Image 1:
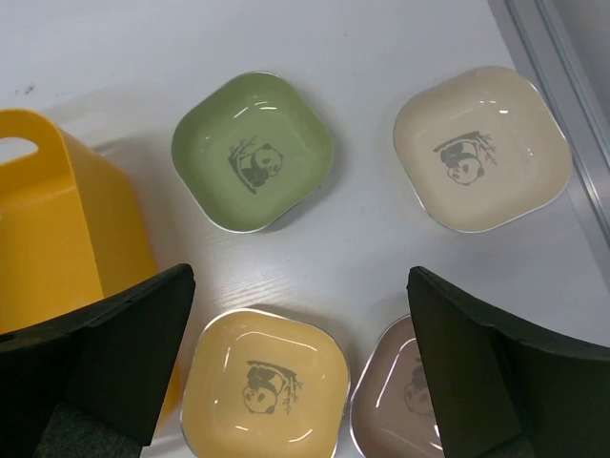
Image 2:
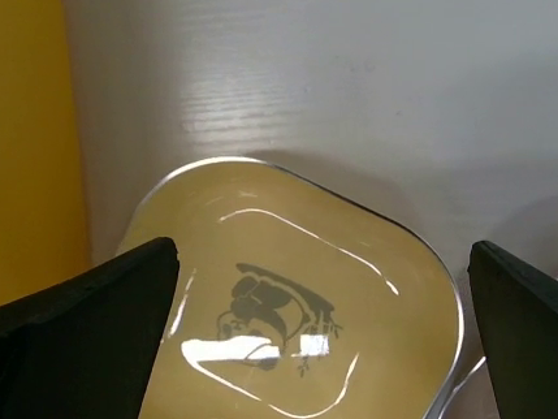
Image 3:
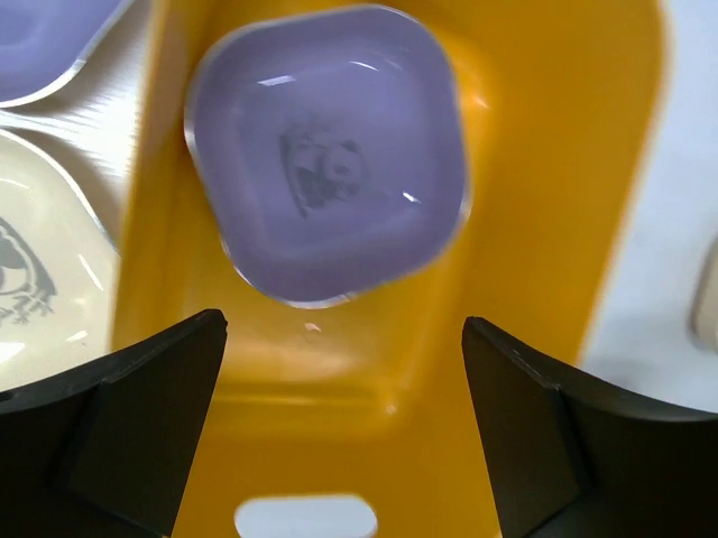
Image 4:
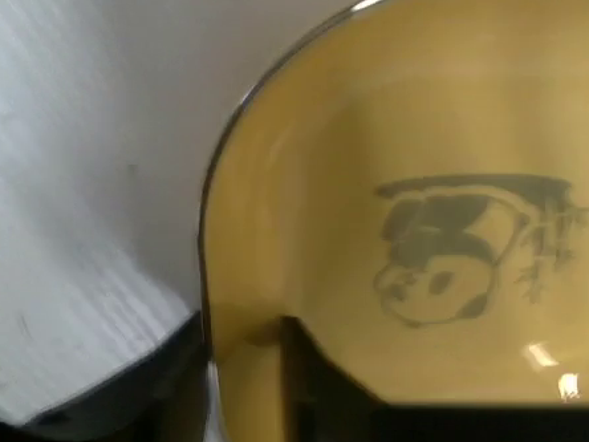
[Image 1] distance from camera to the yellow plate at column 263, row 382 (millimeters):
362
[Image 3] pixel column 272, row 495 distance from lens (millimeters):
254
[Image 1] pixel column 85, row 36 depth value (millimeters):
433
